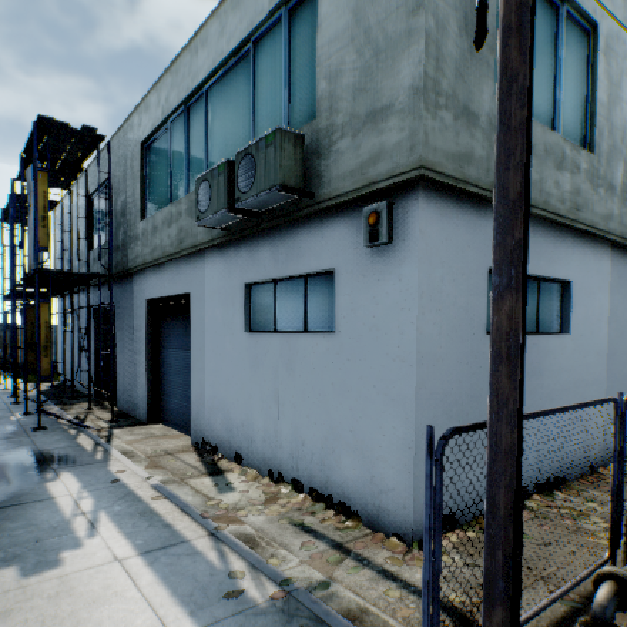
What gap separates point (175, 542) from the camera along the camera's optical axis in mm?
6001

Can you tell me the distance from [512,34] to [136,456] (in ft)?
33.7

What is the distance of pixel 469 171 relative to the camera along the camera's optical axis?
661 cm

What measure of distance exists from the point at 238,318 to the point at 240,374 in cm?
119

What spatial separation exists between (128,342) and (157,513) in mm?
9883

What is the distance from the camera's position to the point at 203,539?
6.11 meters

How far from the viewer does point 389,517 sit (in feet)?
20.6

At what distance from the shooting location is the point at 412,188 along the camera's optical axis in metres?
6.26

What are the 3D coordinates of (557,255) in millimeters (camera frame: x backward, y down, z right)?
(-8637, -1007, 4457)

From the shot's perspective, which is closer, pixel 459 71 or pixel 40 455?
pixel 459 71

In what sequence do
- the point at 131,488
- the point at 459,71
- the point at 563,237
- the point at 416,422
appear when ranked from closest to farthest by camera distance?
1. the point at 416,422
2. the point at 459,71
3. the point at 131,488
4. the point at 563,237

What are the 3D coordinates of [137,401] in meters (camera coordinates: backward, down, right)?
(-14.99, 3.01, -5.96)

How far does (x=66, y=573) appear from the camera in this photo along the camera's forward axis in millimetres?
5123

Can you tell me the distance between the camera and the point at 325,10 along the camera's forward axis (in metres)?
7.59

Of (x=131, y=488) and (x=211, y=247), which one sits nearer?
(x=131, y=488)

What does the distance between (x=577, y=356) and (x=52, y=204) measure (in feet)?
73.5

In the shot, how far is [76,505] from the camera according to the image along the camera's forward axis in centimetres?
726

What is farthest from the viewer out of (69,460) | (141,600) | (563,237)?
(69,460)

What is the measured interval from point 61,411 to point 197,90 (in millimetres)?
11973

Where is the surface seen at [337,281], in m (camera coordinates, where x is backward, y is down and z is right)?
(-7.36, -0.47, 0.36)

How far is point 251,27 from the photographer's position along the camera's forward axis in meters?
9.37

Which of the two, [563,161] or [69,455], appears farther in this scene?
[69,455]

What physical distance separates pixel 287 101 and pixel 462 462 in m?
6.86
